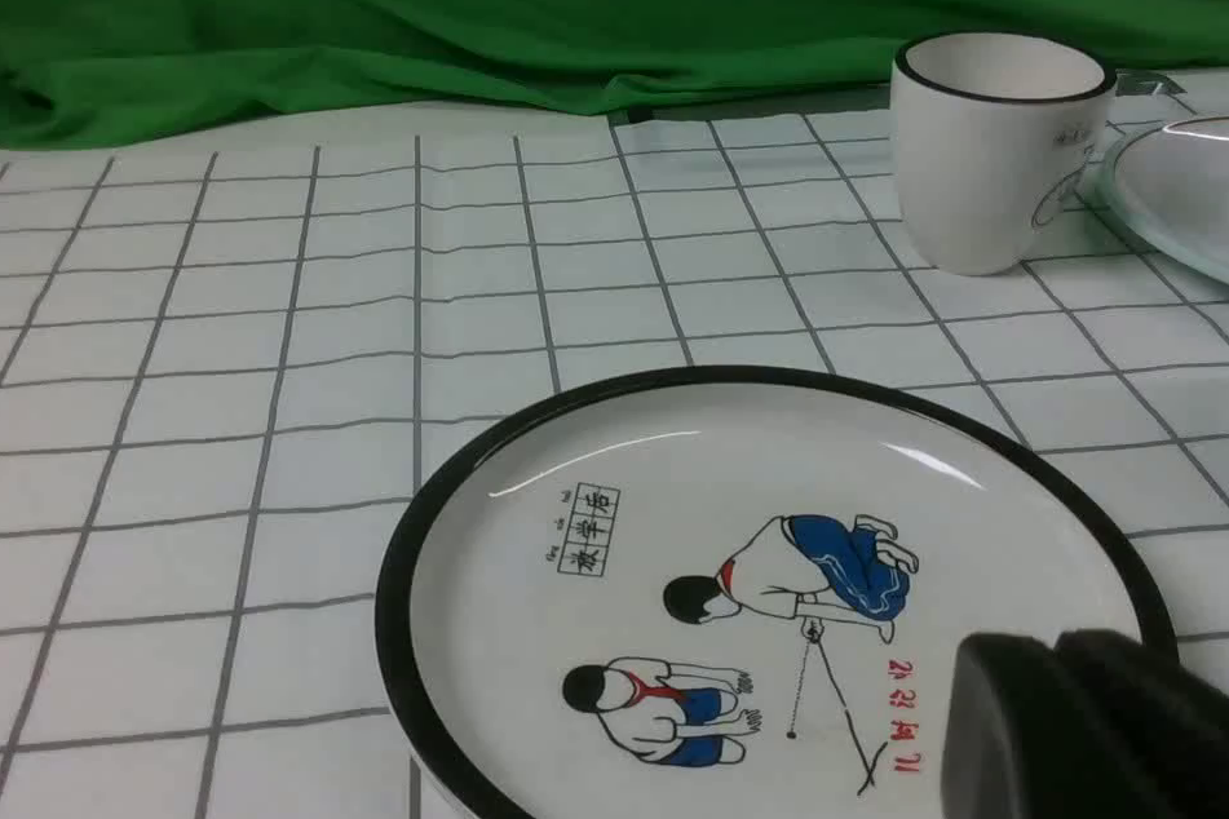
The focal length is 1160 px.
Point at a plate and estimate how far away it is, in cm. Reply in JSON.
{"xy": [706, 556], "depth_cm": 31.6}
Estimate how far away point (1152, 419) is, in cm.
37.7
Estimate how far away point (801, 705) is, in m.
0.275
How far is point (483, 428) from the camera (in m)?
0.374
